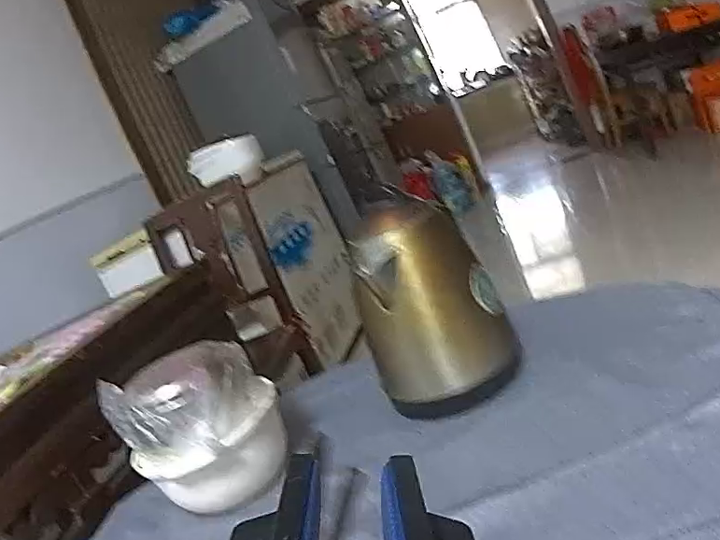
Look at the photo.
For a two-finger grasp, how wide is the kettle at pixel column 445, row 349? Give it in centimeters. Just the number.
14.2
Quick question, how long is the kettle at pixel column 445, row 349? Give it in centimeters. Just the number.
22.9
